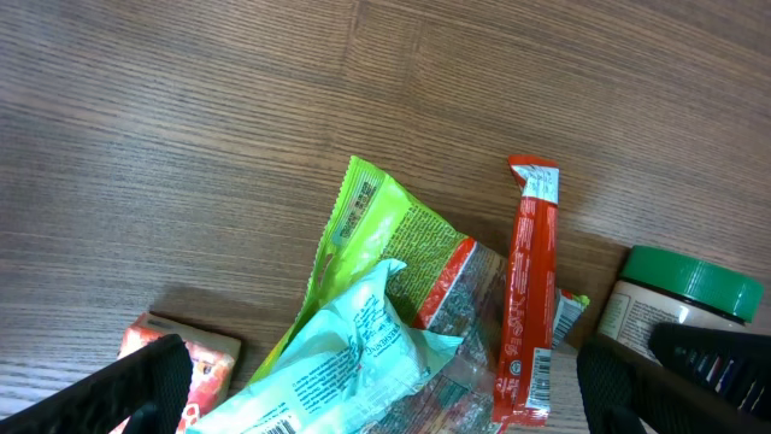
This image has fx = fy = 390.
(1) What lateral offset separates the green lid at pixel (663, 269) from the gripper's fingertips? A rough figure will do.
Solution: Right: 158 mm
(2) The green lid — depth? A rough figure will do.
Solution: 220 mm
